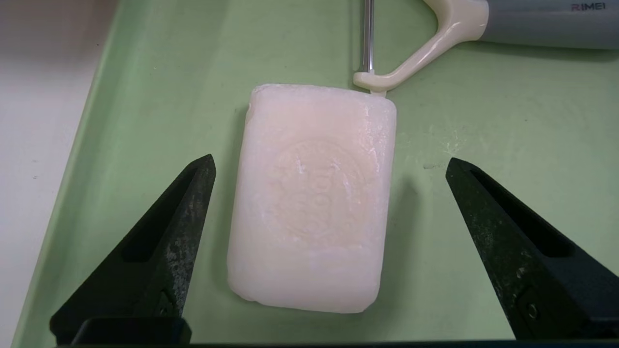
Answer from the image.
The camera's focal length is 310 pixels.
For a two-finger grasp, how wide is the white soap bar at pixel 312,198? 5.9 centimeters
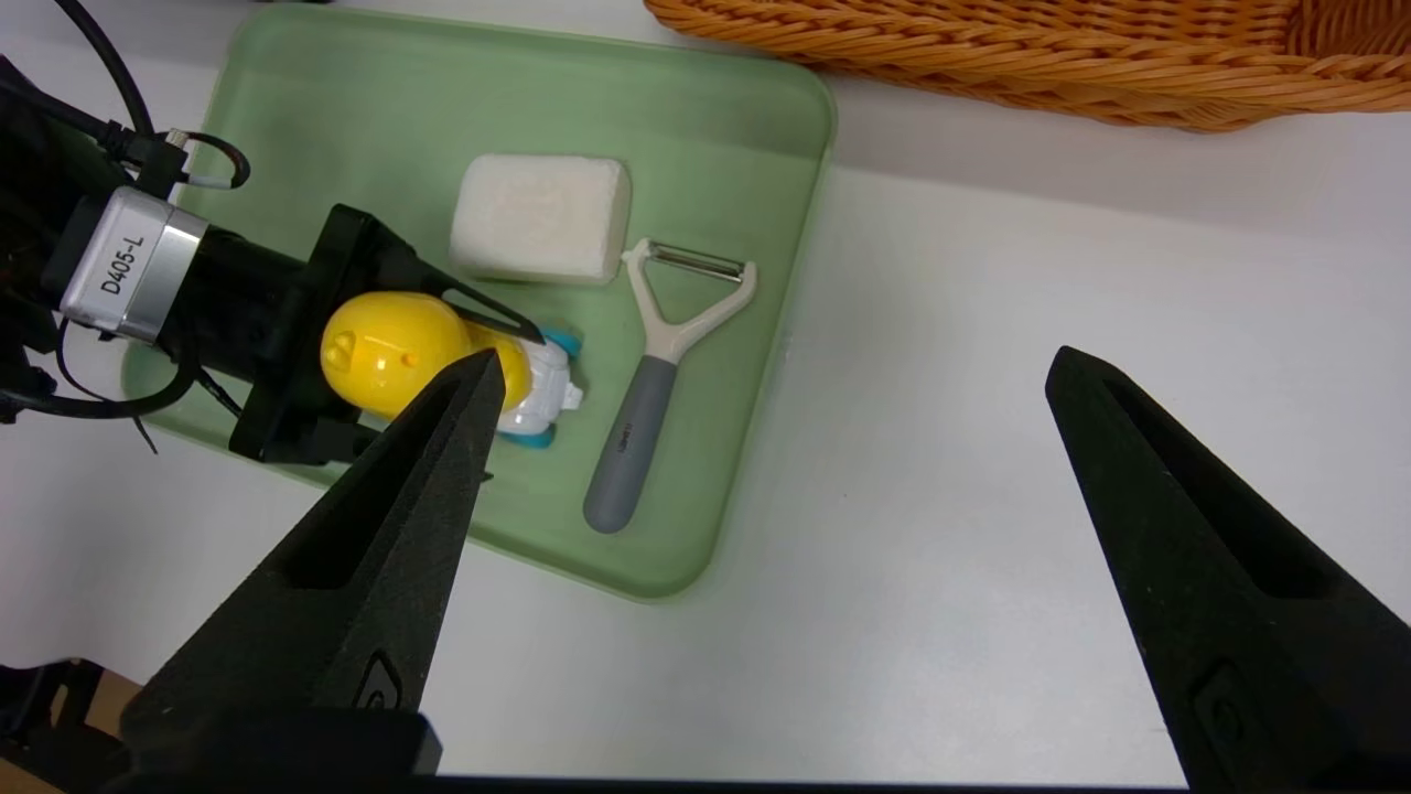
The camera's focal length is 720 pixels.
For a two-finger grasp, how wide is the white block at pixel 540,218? 6.2 centimeters
